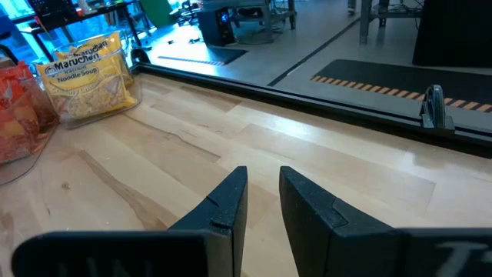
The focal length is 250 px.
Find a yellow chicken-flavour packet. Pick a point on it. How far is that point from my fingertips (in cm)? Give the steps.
Where the fingertips would meet: at (268, 181), depth ≈ 10.9 cm
Yellow chicken-flavour packet: at (82, 80), depth ≈ 45.1 cm
Forward = object depth − fingertip depth = 45.1 − 10.9 = 34.2 cm
Right of the fingertips ≈ -30.5 cm
Down from the fingertips ≈ -12.4 cm
Total distance = √(forward² + right² + down²) = √(34.2² + (-30.5)² + (-12.4)²) = 47.5 cm
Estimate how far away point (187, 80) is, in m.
0.540
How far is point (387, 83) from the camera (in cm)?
194.5
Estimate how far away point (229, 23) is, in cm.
351.8
